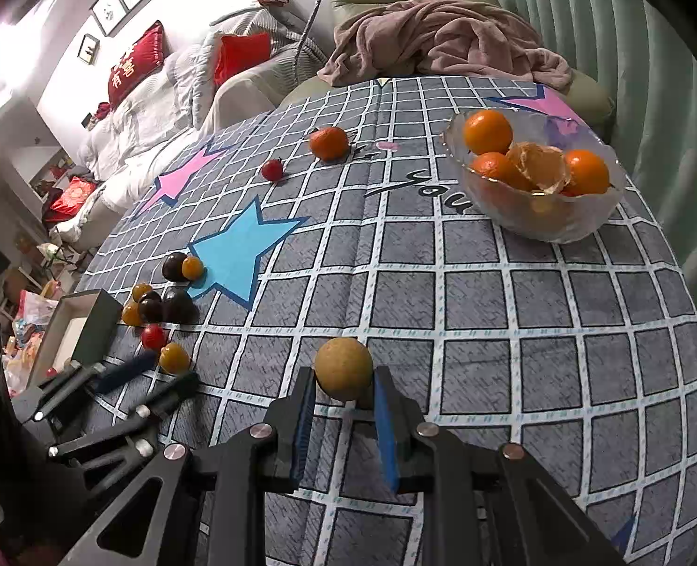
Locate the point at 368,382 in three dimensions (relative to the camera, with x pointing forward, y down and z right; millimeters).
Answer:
(111, 40, 8)

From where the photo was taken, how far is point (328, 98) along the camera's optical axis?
0.412 metres

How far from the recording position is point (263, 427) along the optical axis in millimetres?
71

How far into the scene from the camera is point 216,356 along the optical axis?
0.547 feet

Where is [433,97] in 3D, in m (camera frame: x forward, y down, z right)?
(0.321, -0.255, 0.116)

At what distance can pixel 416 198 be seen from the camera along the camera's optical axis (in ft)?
0.660

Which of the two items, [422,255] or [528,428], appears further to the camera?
[422,255]

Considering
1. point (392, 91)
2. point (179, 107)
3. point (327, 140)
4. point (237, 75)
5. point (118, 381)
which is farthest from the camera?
point (179, 107)

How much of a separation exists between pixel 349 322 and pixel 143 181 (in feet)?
4.771

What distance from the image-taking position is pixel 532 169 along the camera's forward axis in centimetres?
13.2

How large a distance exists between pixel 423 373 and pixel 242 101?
0.937 m

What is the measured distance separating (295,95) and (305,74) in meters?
0.360

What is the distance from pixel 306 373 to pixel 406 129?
0.272 m

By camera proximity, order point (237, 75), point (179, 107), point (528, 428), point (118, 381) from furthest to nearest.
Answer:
1. point (179, 107)
2. point (237, 75)
3. point (118, 381)
4. point (528, 428)

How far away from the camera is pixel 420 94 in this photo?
0.337 metres

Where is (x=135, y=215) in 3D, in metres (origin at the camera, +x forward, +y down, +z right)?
(0.401, -0.128, -0.377)

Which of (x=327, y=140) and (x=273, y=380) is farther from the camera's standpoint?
(x=327, y=140)

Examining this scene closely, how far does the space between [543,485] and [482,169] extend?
0.495ft

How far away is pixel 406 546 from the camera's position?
80 mm

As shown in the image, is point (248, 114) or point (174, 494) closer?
point (174, 494)

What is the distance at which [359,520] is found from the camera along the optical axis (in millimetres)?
92

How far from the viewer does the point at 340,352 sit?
0.111 meters

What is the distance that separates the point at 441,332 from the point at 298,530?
0.393ft
